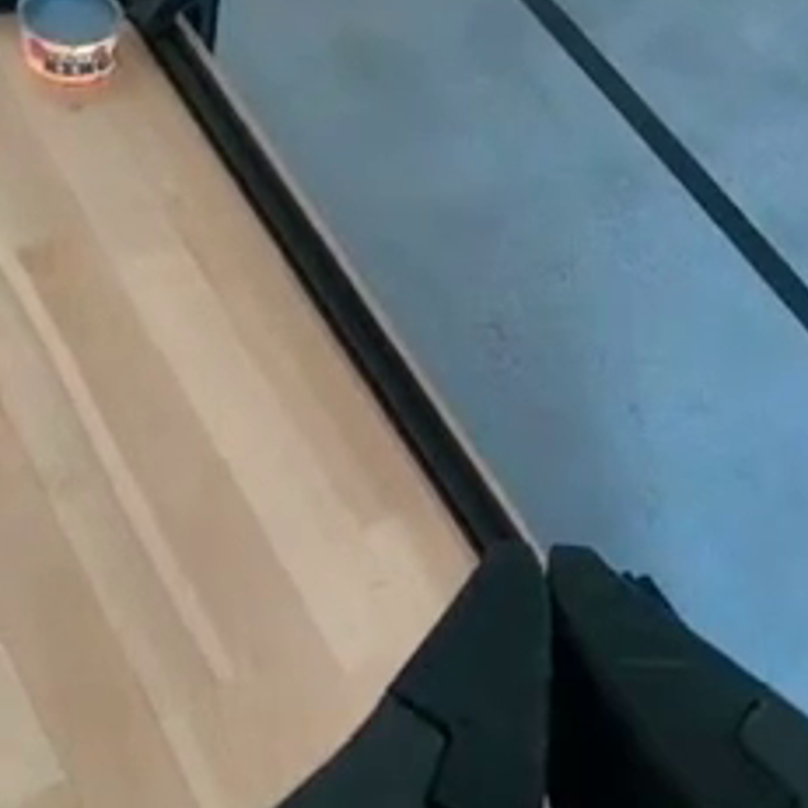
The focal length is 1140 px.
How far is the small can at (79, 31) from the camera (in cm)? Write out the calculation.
Real size: about 5.9 cm
Edge pixels: (22, 31), (117, 31)
Apparent size = 117 - 22 = 95 px
Distance = focal length * real size / apparent size = 1140 * 5.9 / 95 = 70.8 cm
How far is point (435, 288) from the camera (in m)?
1.836
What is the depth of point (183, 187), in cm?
72.0
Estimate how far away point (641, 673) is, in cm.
7.7
